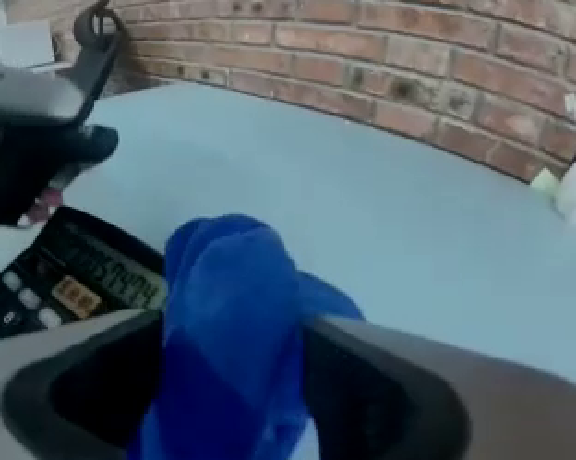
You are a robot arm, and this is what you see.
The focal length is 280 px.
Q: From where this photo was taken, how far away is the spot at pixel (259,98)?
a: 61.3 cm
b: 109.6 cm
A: a
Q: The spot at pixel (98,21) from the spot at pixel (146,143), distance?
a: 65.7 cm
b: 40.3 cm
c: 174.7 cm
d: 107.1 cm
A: a
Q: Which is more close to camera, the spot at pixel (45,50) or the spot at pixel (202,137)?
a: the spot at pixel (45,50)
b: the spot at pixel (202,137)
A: b
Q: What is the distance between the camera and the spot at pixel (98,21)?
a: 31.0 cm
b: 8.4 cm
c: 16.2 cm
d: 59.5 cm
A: d
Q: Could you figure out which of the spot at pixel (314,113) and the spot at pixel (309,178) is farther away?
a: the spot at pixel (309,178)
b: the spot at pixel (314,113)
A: b
